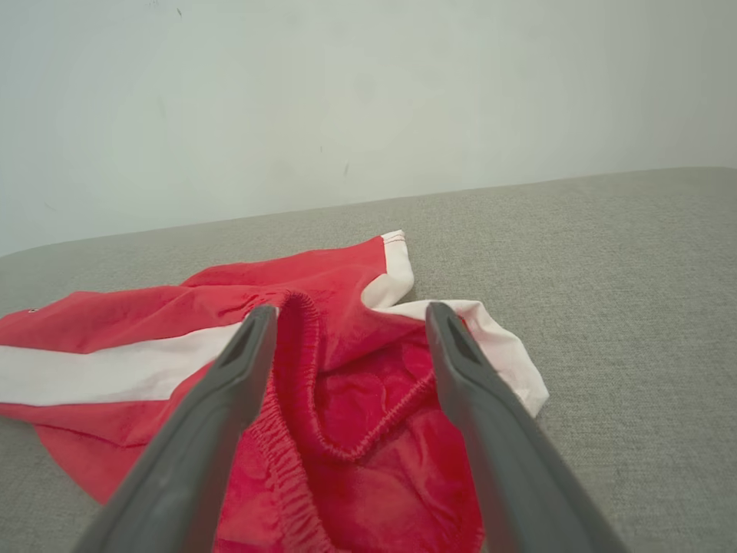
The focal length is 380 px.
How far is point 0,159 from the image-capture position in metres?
0.699

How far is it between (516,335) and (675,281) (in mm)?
116

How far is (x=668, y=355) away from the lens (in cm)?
19.2

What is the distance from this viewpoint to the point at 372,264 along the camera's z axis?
280mm

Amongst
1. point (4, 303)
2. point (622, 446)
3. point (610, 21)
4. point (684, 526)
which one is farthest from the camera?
point (610, 21)

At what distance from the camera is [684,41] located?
1.634 ft

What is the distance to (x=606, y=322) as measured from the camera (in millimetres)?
216

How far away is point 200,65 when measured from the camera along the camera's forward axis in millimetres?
586

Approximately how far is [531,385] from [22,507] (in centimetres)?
26.5

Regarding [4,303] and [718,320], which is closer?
[718,320]

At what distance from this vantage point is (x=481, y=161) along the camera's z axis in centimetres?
60.3

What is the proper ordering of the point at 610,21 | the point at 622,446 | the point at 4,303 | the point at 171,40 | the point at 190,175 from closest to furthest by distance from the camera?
the point at 622,446 < the point at 4,303 < the point at 610,21 < the point at 171,40 < the point at 190,175

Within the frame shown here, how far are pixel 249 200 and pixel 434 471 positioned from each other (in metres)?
0.616

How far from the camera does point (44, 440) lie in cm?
20.3

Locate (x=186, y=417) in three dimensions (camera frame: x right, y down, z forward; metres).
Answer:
(-0.035, 0.027, 0.069)

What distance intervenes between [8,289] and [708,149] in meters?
0.928

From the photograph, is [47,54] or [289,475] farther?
[47,54]

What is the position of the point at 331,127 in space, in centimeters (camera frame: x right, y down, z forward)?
(-5.8, -23.1, 60.6)

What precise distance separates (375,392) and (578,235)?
0.700ft

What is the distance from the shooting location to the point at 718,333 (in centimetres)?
19.8

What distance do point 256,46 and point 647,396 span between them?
62.7 cm

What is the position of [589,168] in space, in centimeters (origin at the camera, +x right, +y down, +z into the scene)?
(33.9, -16.5, 58.7)

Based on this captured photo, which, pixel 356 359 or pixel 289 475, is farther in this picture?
pixel 356 359
